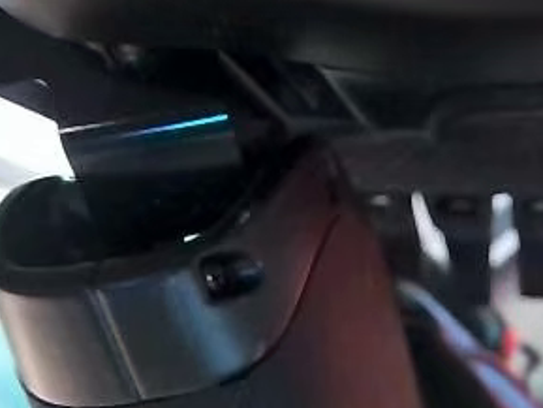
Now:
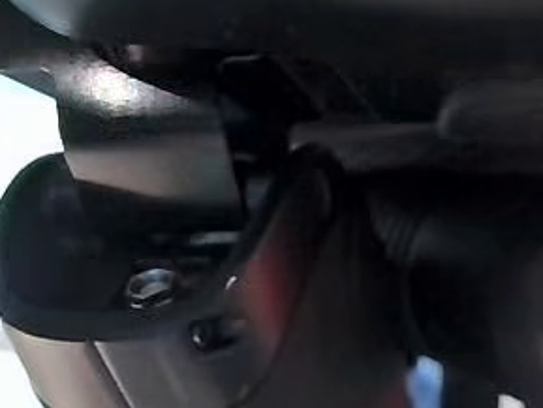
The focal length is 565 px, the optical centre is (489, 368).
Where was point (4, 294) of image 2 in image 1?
on the gripper
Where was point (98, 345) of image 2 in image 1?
on the gripper
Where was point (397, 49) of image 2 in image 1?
on the gripper
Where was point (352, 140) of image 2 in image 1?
on the gripper
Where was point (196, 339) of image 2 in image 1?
on the gripper
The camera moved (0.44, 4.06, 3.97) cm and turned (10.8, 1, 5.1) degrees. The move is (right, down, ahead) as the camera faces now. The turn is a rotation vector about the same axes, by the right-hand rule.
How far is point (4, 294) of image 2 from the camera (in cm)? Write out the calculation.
In image 1: it moves with the camera, so can't triangulate
Estimated depth ≈ 5.1 cm
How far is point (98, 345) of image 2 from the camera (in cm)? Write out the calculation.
In image 1: it moves with the camera, so can't triangulate
Estimated depth ≈ 5.0 cm
